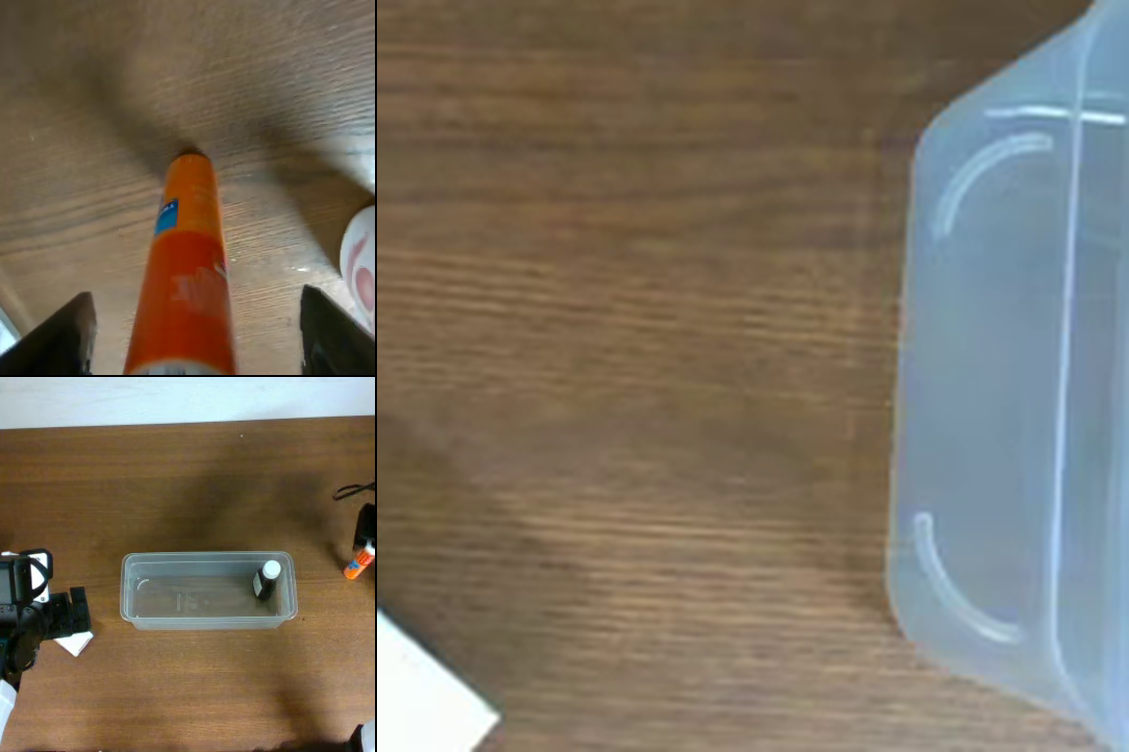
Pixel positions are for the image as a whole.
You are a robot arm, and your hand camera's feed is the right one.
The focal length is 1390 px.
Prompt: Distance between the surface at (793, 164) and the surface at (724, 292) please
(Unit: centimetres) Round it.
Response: 3 cm

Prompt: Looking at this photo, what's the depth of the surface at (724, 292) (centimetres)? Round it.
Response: 28 cm

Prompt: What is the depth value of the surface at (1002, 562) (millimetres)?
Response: 252 mm

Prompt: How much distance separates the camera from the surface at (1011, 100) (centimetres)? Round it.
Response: 27 cm

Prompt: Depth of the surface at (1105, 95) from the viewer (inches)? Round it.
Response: 9 in

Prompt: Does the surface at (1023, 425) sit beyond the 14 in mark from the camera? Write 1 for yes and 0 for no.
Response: 0

